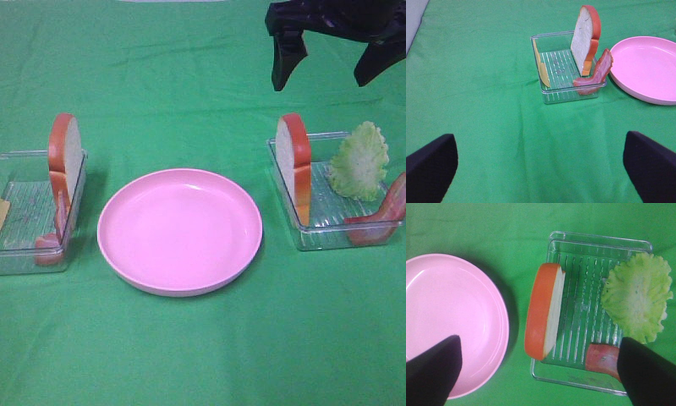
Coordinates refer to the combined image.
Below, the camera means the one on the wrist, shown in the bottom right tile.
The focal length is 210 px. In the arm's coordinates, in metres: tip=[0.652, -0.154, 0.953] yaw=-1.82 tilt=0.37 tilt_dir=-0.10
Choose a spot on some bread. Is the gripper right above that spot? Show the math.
Bread: pixel (545, 308)
Where the gripper would land: (543, 331)
Offset right in the picture ≈ 0.001 m
Offset up in the picture ≈ 0.020 m
Picture right, in the arm's axes = (cos(yaw), sin(yaw)) = (cos(-1.82), sin(-1.82)) = (-0.247, -0.969)
Picture up, in the arm's axes = (-sin(yaw), cos(yaw)) = (0.969, -0.247)
Move = offset right × picture right + offset up × picture up = 0.001 × (-0.247, -0.969) + 0.020 × (0.969, -0.247) = (0.019, -0.006) m
New position = tip + move = (0.652, -0.154) + (0.019, -0.006) = (0.671, -0.160) m
Length of the move = √(0.019² + (-0.006)²) = 0.01992 m
Lined up (within 0.02 m)? 0.01992 < 0.02, so yes
